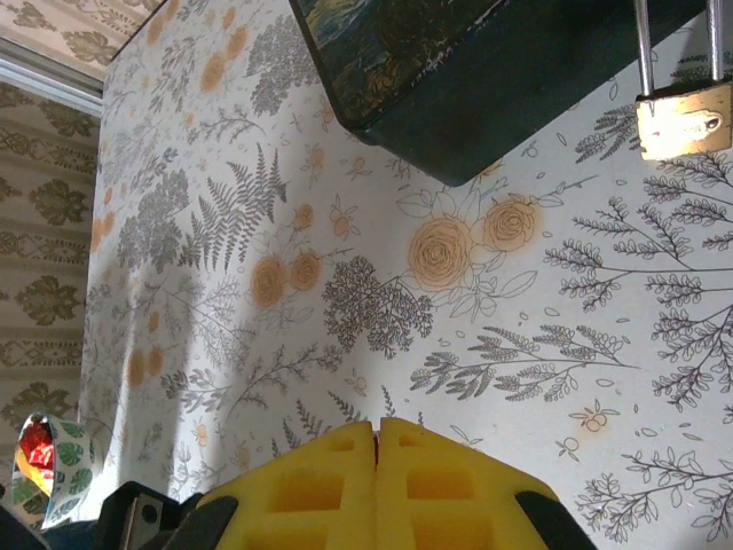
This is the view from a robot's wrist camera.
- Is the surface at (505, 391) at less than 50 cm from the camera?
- yep
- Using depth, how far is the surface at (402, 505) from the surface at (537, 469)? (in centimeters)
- 16.6 cm
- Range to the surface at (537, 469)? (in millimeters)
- 200 mm
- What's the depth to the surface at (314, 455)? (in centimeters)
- 7.6 cm
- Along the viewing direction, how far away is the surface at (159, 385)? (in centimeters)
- 41.8 cm
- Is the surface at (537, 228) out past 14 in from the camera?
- nope
